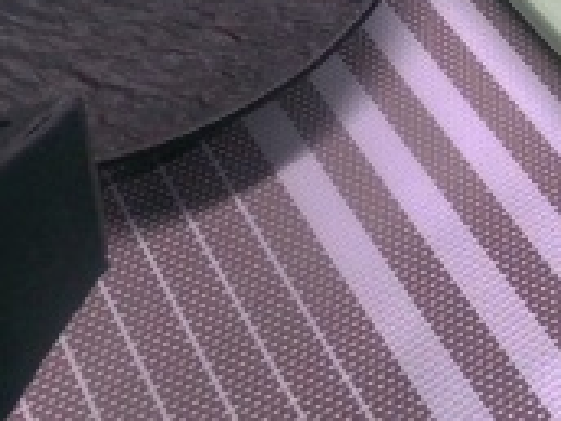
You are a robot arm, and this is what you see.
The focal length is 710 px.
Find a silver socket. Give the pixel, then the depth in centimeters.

I can't find the silver socket in this picture.

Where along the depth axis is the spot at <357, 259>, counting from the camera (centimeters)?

Close to 17.6 centimetres.

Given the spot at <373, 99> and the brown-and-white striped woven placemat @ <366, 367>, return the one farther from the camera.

It's the spot at <373, 99>.

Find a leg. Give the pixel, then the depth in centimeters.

This image doesn't seem to have a leg in it.

